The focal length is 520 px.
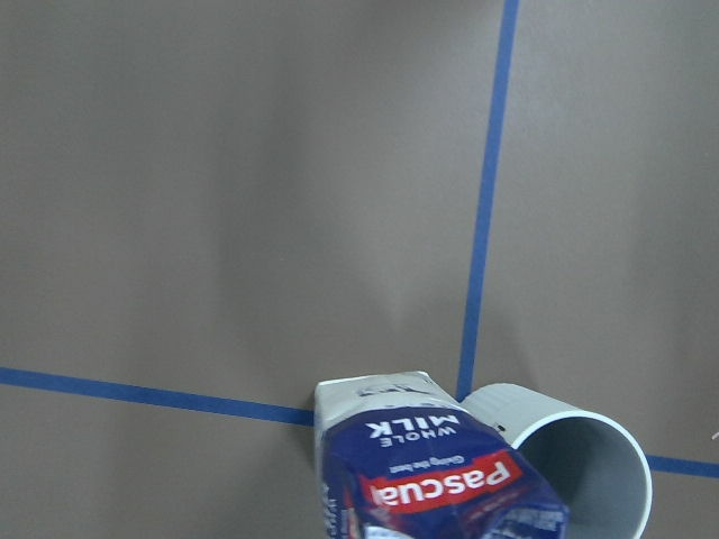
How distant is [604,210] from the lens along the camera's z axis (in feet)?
1.188

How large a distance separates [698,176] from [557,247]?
0.118 metres

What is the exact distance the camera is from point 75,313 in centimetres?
32.3

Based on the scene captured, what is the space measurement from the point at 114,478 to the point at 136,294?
0.375 feet

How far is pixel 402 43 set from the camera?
350 millimetres

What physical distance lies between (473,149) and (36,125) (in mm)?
280

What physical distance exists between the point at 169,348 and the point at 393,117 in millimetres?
209

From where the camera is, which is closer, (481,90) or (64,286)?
(64,286)

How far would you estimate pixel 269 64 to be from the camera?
0.340 meters

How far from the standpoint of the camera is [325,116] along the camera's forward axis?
1.126 feet

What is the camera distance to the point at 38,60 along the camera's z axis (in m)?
0.325

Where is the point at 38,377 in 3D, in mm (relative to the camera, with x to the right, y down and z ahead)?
(-197, 65, 320)

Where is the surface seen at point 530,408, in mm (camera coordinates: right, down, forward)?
(90, 71, 274)

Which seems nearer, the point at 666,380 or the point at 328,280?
the point at 328,280

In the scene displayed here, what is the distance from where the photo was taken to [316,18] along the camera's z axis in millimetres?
344

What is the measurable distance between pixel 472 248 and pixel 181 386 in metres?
0.208

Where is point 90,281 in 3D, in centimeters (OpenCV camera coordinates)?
(-16.7, 0.5, 32.4)

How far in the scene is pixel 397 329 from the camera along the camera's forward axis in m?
0.344

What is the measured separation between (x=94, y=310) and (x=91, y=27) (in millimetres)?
179

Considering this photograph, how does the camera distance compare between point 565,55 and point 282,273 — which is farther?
point 565,55

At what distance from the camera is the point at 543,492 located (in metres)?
0.161
